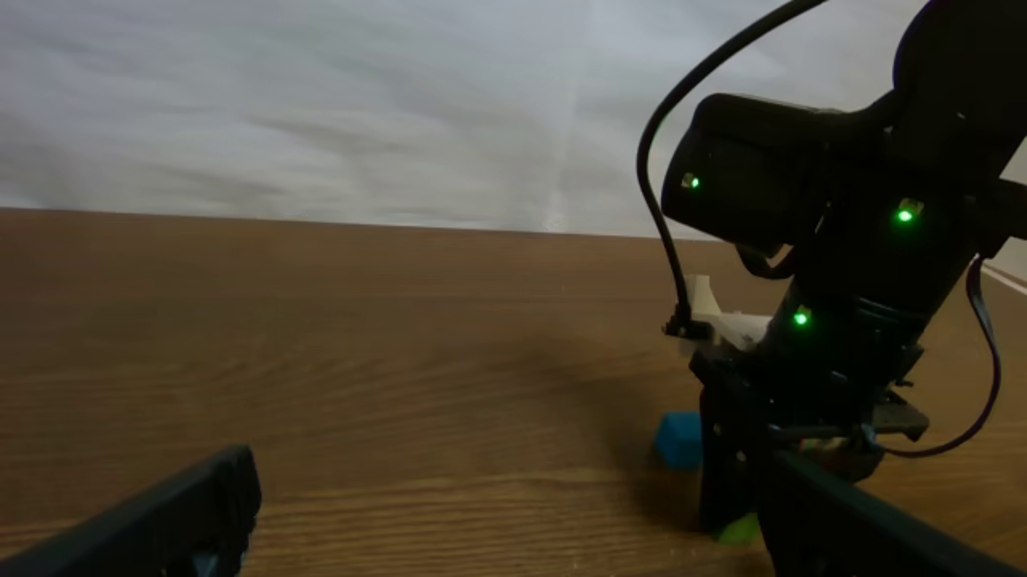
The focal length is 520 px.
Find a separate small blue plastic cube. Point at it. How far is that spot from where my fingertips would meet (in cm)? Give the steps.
Where the fingertips would meet: pixel (503, 482), depth ≈ 9.6 cm
Separate small blue plastic cube: pixel (679, 435), depth ≈ 34.8 cm
Ahead = object depth - fingertip depth = 34.8 - 9.6 = 25.2 cm
Right of the fingertips ≈ 11.9 cm
Down from the fingertips ≈ 6.2 cm
Straight-line distance = sqrt(ahead^2 + right^2 + down^2) = sqrt(25.2^2 + 11.9^2 + 6.2^2) = 28.5 cm
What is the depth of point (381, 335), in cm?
43.5
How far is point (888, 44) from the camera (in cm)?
66.3
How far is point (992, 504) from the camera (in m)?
0.371
